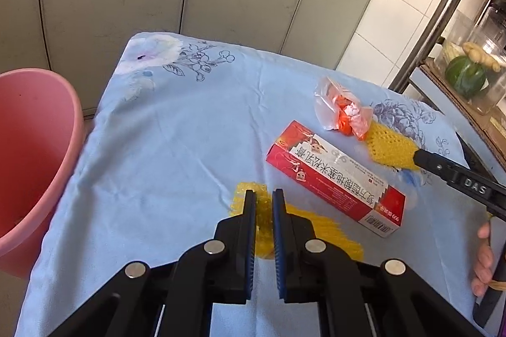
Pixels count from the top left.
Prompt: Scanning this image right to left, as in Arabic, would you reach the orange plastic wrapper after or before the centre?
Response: before

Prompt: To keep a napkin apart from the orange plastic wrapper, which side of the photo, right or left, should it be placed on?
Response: left

